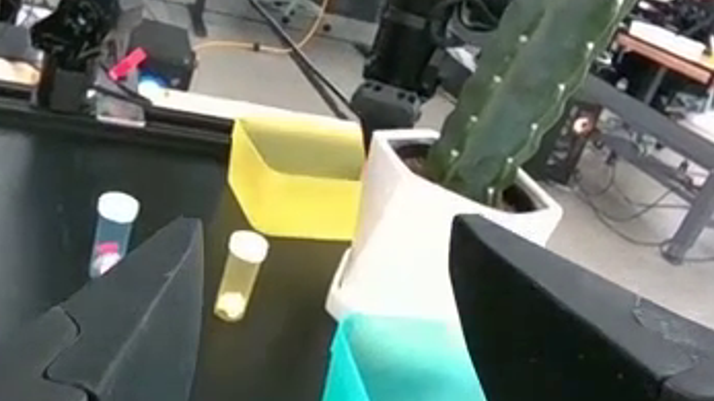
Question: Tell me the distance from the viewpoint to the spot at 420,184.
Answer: 0.44 m or so.

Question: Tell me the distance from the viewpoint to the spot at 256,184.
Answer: 0.59 m or so.

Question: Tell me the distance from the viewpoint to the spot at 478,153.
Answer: 0.46 m or so.

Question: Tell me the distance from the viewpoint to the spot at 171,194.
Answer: 0.60 m or so.

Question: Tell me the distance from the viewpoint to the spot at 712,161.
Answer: 3.00 m or so.

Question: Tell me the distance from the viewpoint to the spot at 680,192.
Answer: 3.28 m or so.

